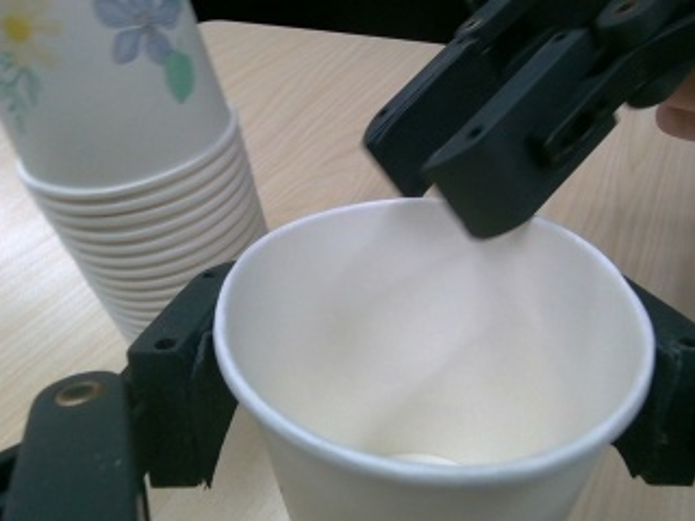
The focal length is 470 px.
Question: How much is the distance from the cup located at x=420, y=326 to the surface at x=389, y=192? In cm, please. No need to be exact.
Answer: 21 cm.

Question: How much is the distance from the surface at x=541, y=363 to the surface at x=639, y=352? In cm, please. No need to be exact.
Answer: 3 cm.

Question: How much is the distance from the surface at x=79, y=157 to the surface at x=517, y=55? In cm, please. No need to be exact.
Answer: 13 cm.

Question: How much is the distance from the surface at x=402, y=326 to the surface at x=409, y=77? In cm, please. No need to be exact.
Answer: 38 cm.

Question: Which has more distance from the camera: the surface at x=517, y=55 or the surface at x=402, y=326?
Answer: The surface at x=517, y=55.

